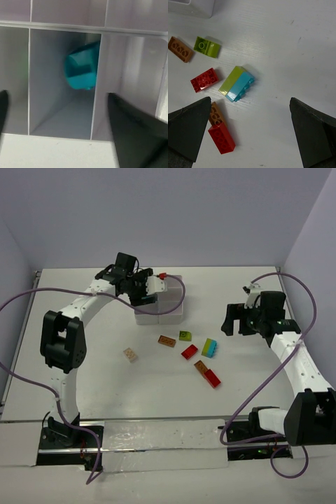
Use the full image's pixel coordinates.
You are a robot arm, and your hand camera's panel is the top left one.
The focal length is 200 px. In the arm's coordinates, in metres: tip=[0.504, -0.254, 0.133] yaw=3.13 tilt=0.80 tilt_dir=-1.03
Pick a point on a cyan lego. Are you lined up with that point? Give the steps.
Cyan lego: pixel (82, 66)
Going straight down, the gripper lands at: (87, 79)
Error right in the picture ~ -0.007 m
Error up in the picture ~ 0.011 m
Picture right, in the arm's axes = (cos(yaw), sin(yaw)) = (cos(3.13), sin(3.13)) = (-1.000, 0.012)
Picture up, in the arm's axes = (-sin(yaw), cos(yaw)) = (-0.012, -1.000)
Move = error right * picture right + error up * picture up = -0.007 * (-1.000, 0.012) + 0.011 * (-0.012, -1.000) = (0.007, -0.011) m
Target = tip + move = (0.504, -0.254) + (0.007, -0.011) = (0.511, -0.265) m
Distance to move = sqrt(0.007**2 + (-0.011)**2) = 0.013 m
Lined up (within 0.02 m)? 0.013 < 0.02, so yes
